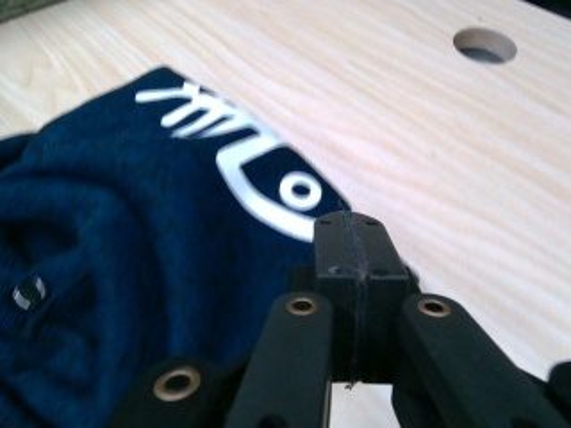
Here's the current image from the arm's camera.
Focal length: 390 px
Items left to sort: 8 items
### depth check: point (9,181) vs point (357,232), which is farther
Point (9,181).

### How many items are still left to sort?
8 items

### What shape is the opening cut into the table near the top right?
It is a round hole, which looks oval from this angle.

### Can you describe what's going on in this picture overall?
A black gripper reaches in from the bottom of the view over a pale wood-grain surface. Next to it, on the left, lies a rumpled piece of dark blue fabric with a white fish-skeleton design on it.

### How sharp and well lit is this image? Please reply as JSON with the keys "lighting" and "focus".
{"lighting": "bright on the table, darker on the fabric and gripper", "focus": "slightly soft"}

### Let me know the depth of the point near (90,268).
167 millimetres.

